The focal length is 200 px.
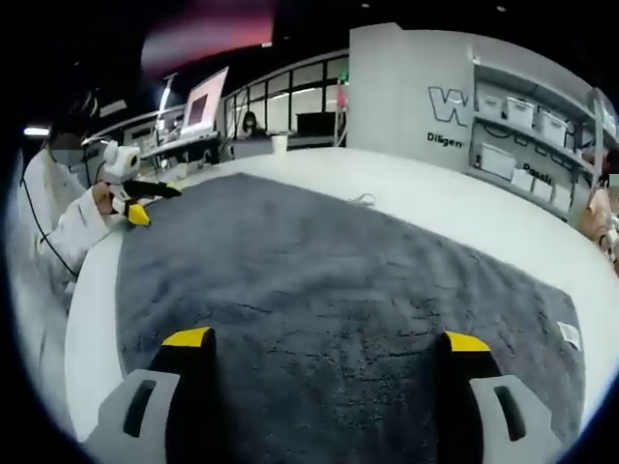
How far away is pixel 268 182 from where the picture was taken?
412 millimetres

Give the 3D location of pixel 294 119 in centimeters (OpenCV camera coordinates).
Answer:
(-58.7, -273.8, 401.8)

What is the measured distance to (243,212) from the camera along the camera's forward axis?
27.9 centimetres

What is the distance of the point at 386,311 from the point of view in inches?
5.28

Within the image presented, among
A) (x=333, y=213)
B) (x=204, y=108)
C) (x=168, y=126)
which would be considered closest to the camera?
(x=333, y=213)

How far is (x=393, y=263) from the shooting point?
18.2cm

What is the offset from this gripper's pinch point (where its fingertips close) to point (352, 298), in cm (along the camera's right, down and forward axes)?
(1.2, -1.3, 1.9)

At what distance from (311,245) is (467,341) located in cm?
16.3

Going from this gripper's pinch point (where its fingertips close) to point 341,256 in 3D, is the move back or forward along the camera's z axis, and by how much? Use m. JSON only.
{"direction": "forward", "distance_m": 0.064}

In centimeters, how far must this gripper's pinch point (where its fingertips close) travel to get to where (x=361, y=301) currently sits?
2.7

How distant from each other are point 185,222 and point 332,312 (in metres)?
0.251

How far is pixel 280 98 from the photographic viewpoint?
13.072 feet

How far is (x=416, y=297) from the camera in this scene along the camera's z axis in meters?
0.144

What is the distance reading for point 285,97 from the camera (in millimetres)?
3886

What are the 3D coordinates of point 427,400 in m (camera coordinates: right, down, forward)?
(0.057, 0.085, 0.072)

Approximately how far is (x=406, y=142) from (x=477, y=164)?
997 mm

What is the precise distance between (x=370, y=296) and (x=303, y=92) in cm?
467.8

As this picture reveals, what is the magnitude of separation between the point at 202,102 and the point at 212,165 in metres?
0.265

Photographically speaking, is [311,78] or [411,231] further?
[311,78]

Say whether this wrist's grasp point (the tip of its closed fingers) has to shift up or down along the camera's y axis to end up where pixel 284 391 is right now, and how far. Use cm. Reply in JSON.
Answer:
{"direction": "down", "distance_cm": 2.4}

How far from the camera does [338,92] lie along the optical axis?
2.235m

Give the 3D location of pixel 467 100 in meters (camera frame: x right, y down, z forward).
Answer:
(1.716, -1.641, 1.483)

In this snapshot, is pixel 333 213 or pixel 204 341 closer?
pixel 204 341

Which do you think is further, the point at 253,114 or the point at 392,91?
the point at 253,114

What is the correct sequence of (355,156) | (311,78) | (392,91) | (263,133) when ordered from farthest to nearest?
(311,78) > (263,133) > (392,91) > (355,156)

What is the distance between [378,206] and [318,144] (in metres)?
2.683

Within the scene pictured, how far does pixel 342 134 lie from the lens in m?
2.562
